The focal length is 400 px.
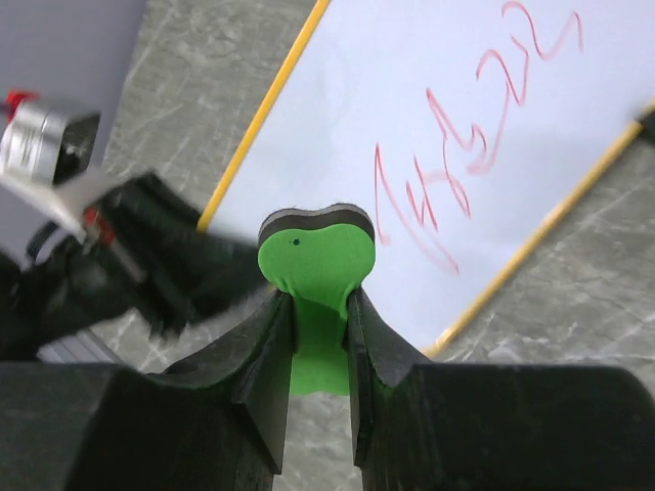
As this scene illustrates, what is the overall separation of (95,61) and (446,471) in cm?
59.6

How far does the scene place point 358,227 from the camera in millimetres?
120

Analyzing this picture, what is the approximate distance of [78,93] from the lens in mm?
487

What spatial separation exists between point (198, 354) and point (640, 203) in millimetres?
317

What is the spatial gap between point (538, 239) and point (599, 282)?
0.052 meters

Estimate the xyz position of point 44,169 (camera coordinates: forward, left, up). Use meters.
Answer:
(0.215, 0.158, 0.040)

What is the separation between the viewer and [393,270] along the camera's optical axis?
34.3cm

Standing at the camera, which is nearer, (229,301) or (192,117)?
(229,301)

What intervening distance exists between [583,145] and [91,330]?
63.0cm

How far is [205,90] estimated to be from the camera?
44.7 cm

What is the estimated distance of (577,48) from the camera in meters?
0.275

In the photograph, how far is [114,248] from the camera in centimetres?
23.2

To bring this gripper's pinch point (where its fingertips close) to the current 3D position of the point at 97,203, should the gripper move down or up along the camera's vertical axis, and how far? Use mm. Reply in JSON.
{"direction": "up", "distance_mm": 42}

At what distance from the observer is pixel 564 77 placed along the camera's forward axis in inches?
11.07

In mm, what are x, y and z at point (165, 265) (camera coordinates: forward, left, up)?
(248, 106, -14)

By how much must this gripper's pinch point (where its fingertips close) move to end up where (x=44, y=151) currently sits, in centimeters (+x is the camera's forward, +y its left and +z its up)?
(6.3, 15.0, 6.7)

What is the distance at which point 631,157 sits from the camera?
0.922ft

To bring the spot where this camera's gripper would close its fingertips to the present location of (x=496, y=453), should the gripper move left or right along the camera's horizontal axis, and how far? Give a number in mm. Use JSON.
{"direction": "right", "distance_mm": 17}

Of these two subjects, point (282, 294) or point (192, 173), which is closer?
point (282, 294)

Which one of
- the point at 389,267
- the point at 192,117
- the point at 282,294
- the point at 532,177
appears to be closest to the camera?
the point at 282,294

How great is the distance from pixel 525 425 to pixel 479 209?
0.995ft

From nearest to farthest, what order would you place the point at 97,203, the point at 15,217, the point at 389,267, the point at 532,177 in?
the point at 97,203 < the point at 532,177 < the point at 389,267 < the point at 15,217

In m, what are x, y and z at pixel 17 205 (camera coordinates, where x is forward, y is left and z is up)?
(0.503, 0.402, 0.048)

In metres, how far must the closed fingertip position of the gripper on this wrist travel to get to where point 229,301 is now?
0.138

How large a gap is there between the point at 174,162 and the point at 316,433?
343mm

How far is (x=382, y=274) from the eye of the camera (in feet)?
1.137

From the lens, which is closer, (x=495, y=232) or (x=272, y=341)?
(x=272, y=341)
